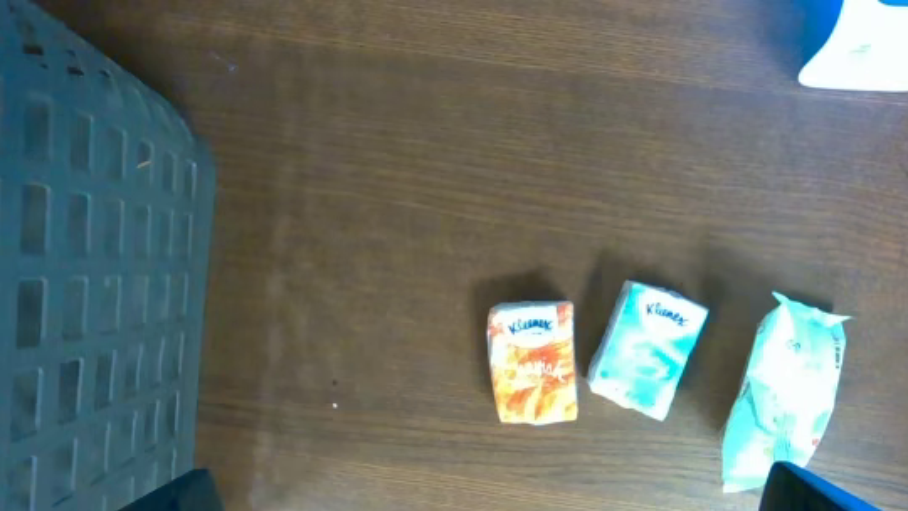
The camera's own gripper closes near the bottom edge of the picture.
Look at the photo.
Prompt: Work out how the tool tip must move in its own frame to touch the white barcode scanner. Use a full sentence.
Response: The move that takes the tool tip to the white barcode scanner, in its own frame, is 0.221 meters right, 0.070 meters up and 0.266 meters forward.

